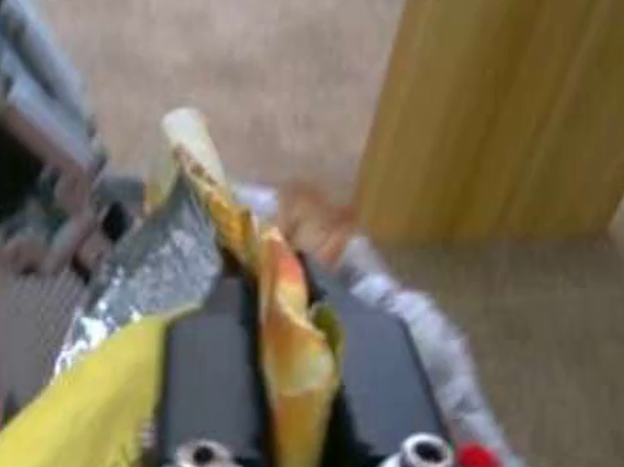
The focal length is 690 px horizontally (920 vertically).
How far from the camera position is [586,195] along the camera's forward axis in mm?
972

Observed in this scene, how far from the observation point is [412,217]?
0.868 meters

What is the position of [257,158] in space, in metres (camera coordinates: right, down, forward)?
(-0.076, -0.073, 0.917)

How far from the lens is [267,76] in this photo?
1051mm

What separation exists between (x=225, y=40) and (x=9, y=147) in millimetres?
954

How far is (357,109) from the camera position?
1049 mm

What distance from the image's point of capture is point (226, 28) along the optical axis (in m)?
1.117

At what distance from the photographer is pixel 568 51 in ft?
2.695

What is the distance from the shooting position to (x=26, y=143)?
17.1 centimetres

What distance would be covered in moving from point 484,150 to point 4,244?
28.80 inches

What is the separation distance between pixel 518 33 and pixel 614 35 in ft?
0.428

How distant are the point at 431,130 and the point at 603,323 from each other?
27.9 cm

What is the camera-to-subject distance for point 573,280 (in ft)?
2.991

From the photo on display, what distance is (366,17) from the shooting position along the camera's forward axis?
125.0 centimetres

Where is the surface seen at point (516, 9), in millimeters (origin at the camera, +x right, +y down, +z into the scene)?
(207, -173, 762)

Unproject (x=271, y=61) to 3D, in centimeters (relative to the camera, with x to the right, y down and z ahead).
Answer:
(-6.7, -19.9, 108.3)

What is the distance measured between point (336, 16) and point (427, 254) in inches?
18.59
